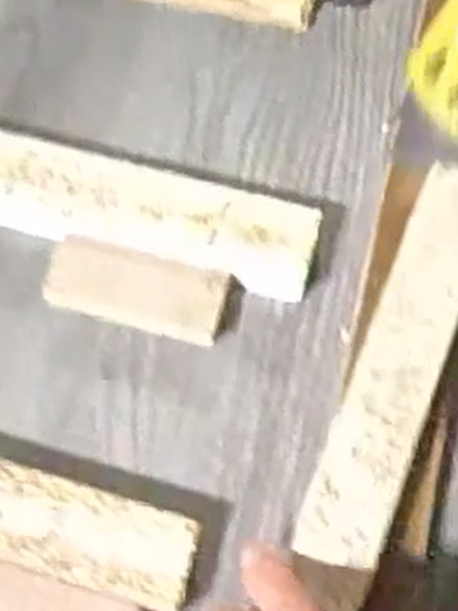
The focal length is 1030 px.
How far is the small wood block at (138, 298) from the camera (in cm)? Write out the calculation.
Opposite edges: (47, 267), (225, 314)
True size ≈ 8.5 cm
Apparent size = √((225 - 47)² + (314 - 267)²) = 184 px
Distance from the camera = focal length · true size / apparent size = 1030 · 8.5 / 184 = 47.6 cm
